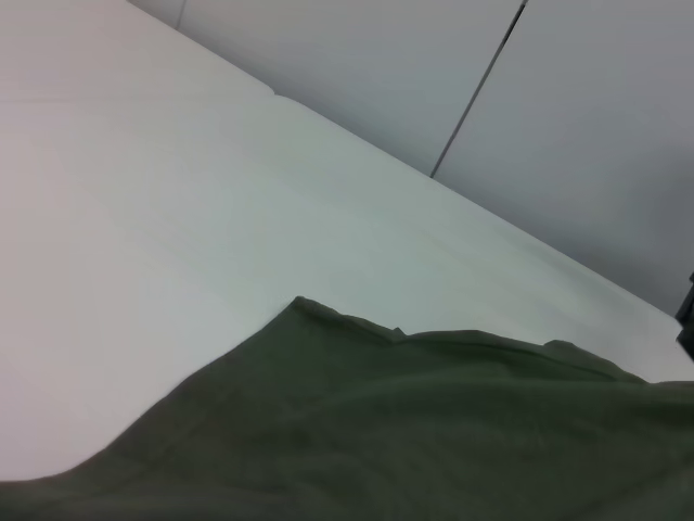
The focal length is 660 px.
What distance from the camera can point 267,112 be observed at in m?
0.710

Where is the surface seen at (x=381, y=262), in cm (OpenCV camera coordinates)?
(3.1, -0.2, 49.2)

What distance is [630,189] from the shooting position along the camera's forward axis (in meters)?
0.733

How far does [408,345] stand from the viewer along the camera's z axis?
0.367 m

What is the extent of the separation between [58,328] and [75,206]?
0.369 feet

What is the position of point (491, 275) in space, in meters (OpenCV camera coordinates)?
(0.132, 0.009, 0.573)

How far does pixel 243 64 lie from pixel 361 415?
65.4cm

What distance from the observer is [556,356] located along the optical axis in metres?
0.462

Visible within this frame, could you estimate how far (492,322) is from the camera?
485 mm

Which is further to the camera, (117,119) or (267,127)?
(267,127)

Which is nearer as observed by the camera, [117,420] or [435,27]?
[117,420]

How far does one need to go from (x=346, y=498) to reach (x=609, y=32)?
61.8 cm

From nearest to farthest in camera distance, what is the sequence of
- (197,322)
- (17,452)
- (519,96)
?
1. (17,452)
2. (197,322)
3. (519,96)

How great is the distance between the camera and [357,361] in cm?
34.7

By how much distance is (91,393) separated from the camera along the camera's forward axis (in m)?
0.257

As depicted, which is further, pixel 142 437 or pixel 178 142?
pixel 178 142

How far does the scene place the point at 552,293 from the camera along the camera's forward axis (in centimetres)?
60.3

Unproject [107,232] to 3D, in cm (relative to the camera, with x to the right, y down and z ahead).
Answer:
(-12.6, -1.7, 36.1)

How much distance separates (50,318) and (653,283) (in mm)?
667

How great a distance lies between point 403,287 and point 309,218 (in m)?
0.092

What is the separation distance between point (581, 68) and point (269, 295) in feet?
1.668

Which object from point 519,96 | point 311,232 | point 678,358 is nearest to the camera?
point 311,232

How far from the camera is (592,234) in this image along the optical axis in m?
0.761
